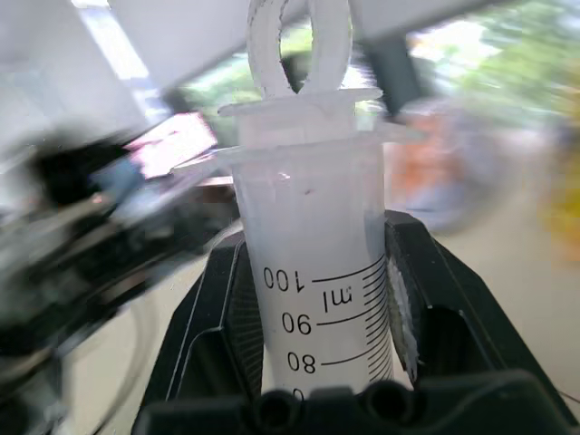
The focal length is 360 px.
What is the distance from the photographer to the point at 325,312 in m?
0.079

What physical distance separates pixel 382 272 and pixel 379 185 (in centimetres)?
2.1

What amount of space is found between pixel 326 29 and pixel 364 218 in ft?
0.128

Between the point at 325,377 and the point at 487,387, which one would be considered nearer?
the point at 487,387

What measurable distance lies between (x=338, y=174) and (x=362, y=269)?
2.2 cm

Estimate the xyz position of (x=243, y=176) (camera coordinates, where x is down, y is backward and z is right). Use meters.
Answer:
(-0.009, -0.077, -0.009)

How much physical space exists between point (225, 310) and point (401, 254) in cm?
3.7

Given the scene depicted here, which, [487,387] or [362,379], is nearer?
[487,387]

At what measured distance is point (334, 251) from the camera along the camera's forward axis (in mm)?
75

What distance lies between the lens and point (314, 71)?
0.072 metres

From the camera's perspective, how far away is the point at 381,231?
81 mm

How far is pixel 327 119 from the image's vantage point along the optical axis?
7.1 centimetres

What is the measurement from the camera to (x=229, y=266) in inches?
3.01

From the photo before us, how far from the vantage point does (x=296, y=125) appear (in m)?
0.071

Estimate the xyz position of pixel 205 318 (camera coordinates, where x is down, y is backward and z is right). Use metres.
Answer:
(0.018, -0.064, -0.014)

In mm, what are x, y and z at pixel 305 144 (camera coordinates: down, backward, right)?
(-14, -71, 4)

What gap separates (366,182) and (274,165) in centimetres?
2.0

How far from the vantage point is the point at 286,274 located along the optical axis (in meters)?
0.077

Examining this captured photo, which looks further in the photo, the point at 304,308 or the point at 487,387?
the point at 304,308

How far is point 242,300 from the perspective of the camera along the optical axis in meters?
0.074
